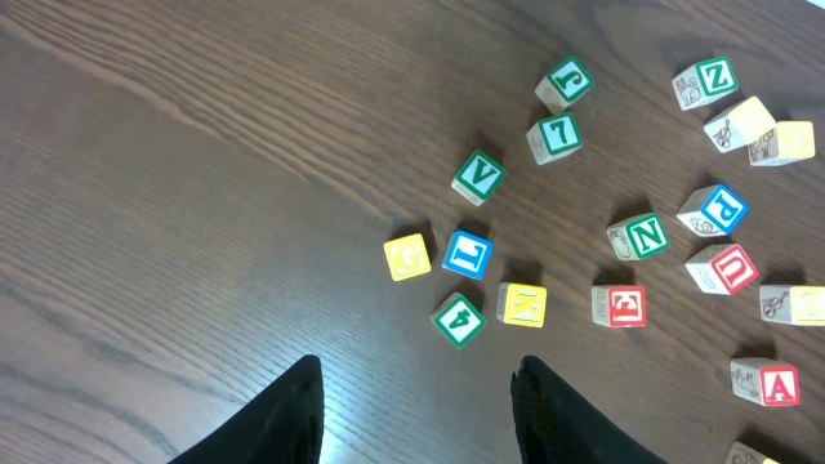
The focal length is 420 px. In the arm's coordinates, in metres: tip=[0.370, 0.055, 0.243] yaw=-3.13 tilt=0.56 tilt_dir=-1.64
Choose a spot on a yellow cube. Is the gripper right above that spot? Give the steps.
Yellow cube: at (407, 259)
Spot straight below the gripper: (398, 306)
Gap right in the picture ≈ 0.006 m
Gap up in the picture ≈ 0.037 m
Picture right, in the arm's axes = (cos(yaw), sin(yaw)) = (cos(-3.13), sin(-3.13)) = (-1.000, -0.012)
Picture up, in the arm's axes = (-sin(yaw), cos(yaw)) = (0.012, -1.000)
Move = gap right × picture right + gap up × picture up = 0.006 × (-1.000, -0.012) + 0.037 × (0.012, -1.000) = (-0.006, -0.037) m
New position = tip + move = (0.370, 0.055) + (-0.006, -0.037) = (0.364, 0.018) m
Length of the move = √((-0.006)² + (-0.037)²) = 0.037 m
Lined up (within 0.02 m)? 0.037 ≥ 0.02, so no
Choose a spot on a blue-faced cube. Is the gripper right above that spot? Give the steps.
Blue-faced cube: at (714, 210)
Spot straight below the gripper: (398, 306)
Gap right in the picture ≈ 0.248 m
Gap up in the picture ≈ 0.078 m
Picture right, in the arm's axes = (cos(yaw), sin(yaw)) = (cos(-3.13), sin(-3.13)) = (-1.000, -0.012)
Picture up, in the arm's axes = (-sin(yaw), cos(yaw)) = (0.012, -1.000)
Move = gap right × picture right + gap up × picture up = 0.248 × (-1.000, -0.012) + 0.078 × (0.012, -1.000) = (-0.247, -0.081) m
New position = tip + move = (0.370, 0.055) + (-0.247, -0.081) = (0.123, -0.026) m
Length of the move = √((-0.247)² + (-0.081)²) = 0.260 m
Lined up (within 0.02 m)? 0.260 ≥ 0.02, so no
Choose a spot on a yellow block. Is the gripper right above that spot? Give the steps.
Yellow block: at (752, 120)
Spot straight below the gripper: (398, 306)
Gap right in the picture ≈ 0.283 m
Gap up in the picture ≈ 0.152 m
Picture right, in the arm's axes = (cos(yaw), sin(yaw)) = (cos(-3.13), sin(-3.13)) = (-1.000, -0.012)
Picture up, in the arm's axes = (-sin(yaw), cos(yaw)) = (0.012, -1.000)
Move = gap right × picture right + gap up × picture up = 0.283 × (-1.000, -0.012) + 0.152 × (0.012, -1.000) = (-0.281, -0.155) m
New position = tip + move = (0.370, 0.055) + (-0.281, -0.155) = (0.089, -0.100) m
Length of the move = √((-0.281)² + (-0.155)²) = 0.321 m
Lined up (within 0.02 m)? 0.321 ≥ 0.02, so no
